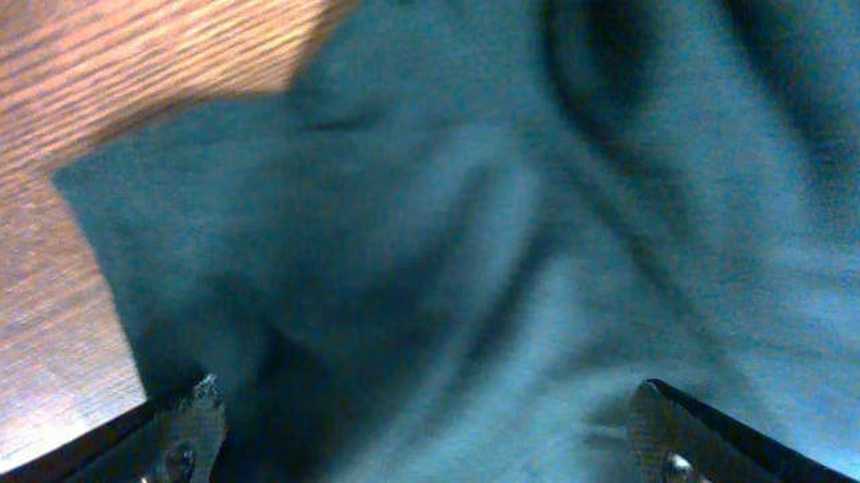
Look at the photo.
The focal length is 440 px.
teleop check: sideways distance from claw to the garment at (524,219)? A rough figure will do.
Right: 3cm.
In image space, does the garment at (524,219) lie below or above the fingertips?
Above.
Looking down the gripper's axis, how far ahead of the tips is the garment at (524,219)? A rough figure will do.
4cm.
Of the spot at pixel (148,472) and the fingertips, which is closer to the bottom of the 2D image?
The spot at pixel (148,472).
